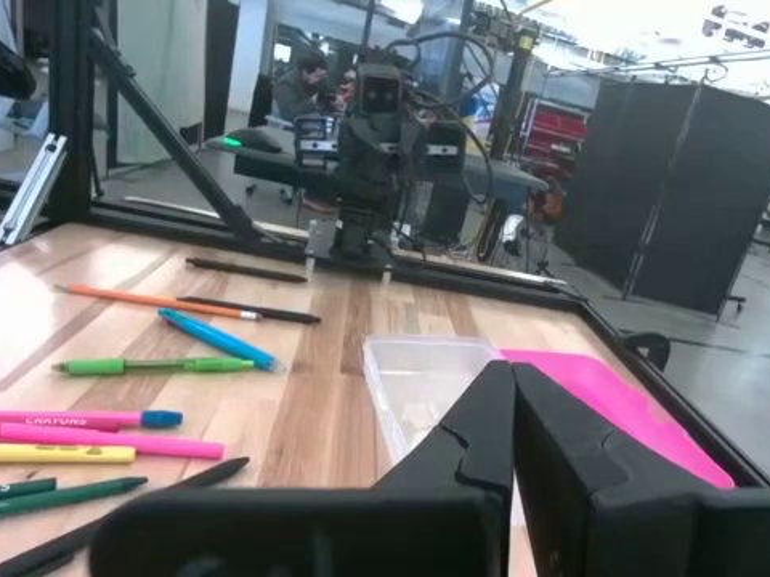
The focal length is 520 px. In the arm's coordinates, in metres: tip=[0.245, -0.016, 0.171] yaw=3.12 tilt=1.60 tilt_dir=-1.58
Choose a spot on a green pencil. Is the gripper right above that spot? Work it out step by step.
Green pencil: at (71, 494)
Where the gripper would land: below the picture
Offset right in the picture: about -0.174 m
Offset up in the picture: about 0.133 m
Picture right, in the arm's axes = (cos(yaw), sin(yaw)) = (cos(3.12), sin(3.12)) = (-1.000, 0.022)
Picture up, in the arm's axes = (-sin(yaw), cos(yaw)) = (-0.022, -1.000)
Move = offset right * picture right + offset up * picture up = -0.174 * (-1.000, 0.022) + 0.133 * (-0.022, -1.000) = (0.171, -0.137) m
New position = tip + move = (0.245, -0.016) + (0.171, -0.137) = (0.416, -0.153) m
Length of the move = sqrt(0.171^2 + (-0.137)^2) = 0.219 m
Lined up (within 0.02 m)? 0.219 >= 0.02, so no
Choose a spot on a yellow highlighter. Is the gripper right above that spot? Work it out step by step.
Yellow highlighter: at (111, 454)
Where the gripper would land: below the picture
Offset right in the picture: about -0.174 m
Offset up in the picture: about 0.167 m
Picture right, in the arm's axes = (cos(yaw), sin(yaw)) = (cos(3.12), sin(3.12)) = (-1.000, 0.022)
Picture up, in the arm's axes = (-sin(yaw), cos(yaw)) = (-0.022, -1.000)
Move = offset right * picture right + offset up * picture up = -0.174 * (-1.000, 0.022) + 0.167 * (-0.022, -1.000) = (0.170, -0.171) m
New position = tip + move = (0.245, -0.016) + (0.170, -0.171) = (0.415, -0.187) m
Length of the move = sqrt(0.170^2 + (-0.171)^2) = 0.241 m
Lined up (within 0.02 m)? 0.241 >= 0.02, so no
